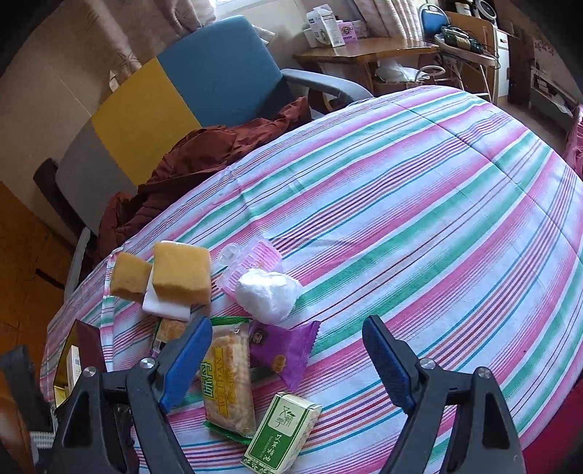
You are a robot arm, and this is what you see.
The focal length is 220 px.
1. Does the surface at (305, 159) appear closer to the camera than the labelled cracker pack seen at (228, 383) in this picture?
Nope
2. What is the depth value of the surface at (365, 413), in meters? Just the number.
0.133
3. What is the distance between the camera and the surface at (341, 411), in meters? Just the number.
0.141
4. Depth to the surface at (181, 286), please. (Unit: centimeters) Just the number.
21.0
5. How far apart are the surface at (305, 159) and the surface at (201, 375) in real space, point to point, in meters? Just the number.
0.303
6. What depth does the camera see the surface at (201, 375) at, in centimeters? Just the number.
16.7
